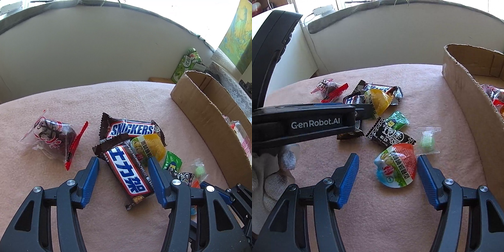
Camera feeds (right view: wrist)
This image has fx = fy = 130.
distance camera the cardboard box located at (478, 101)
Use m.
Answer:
0.09 m
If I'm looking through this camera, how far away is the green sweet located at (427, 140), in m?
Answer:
0.12 m
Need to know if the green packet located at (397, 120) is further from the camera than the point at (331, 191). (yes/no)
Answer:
yes
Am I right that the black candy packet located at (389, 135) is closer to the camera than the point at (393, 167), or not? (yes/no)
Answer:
no
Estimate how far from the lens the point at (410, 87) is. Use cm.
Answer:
19 cm
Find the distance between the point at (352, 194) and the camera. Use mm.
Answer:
111 mm
